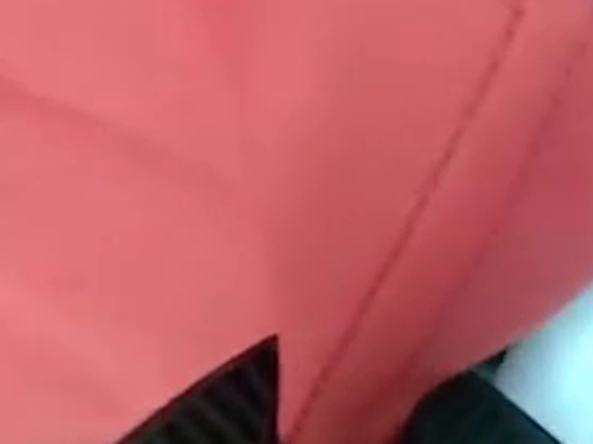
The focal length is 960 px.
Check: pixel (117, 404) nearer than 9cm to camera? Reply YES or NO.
NO.

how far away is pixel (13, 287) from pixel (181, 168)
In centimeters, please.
4.1cm.

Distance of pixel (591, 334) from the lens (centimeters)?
13.7cm.

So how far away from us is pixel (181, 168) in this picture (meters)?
0.159m.

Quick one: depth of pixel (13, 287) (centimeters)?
17.6cm.

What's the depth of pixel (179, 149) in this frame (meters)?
0.157m.

